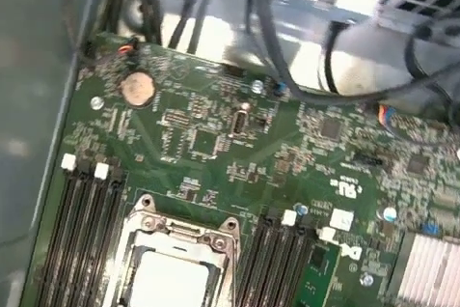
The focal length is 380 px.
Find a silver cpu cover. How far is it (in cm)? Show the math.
Location: (172, 267)
Edge pixels: (108, 267), (231, 287)
Apparent size = √((231 - 108)² + (287 - 267)²) = 125 px
Actual size ≈ 7.9 cm
Distance = focal length · actual size / apparent size = 380 · 7.9 / 125 = 24.0 cm
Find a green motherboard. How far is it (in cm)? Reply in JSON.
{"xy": [328, 199], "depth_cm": 24.1}
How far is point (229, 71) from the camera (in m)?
0.233
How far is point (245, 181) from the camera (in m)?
0.242
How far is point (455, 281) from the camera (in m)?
0.232
